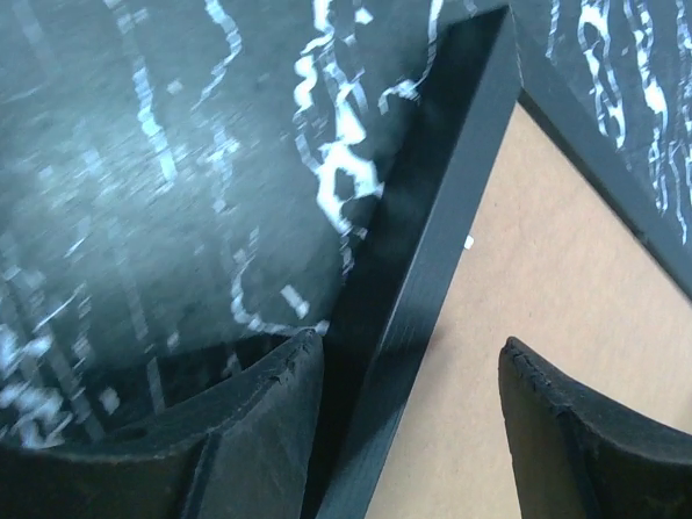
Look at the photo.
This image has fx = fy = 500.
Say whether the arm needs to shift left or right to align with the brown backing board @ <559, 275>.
right
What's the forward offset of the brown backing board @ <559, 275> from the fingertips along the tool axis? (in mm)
63mm
